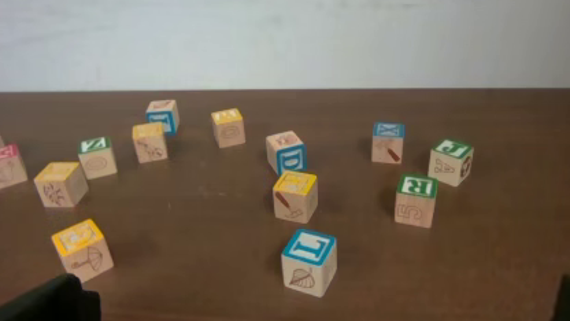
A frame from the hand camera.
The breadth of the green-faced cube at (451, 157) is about 1.6 inches.
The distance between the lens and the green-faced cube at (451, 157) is 16.7 inches.
